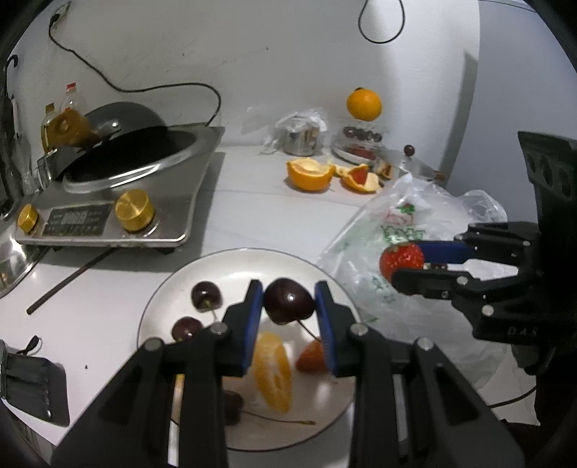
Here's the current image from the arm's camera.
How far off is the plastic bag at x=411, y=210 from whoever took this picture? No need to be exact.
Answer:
28 centimeters.
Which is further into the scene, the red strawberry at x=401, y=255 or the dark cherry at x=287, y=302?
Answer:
The red strawberry.
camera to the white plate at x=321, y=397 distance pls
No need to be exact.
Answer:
13 centimeters.
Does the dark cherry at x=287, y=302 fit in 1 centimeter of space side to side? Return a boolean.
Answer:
False
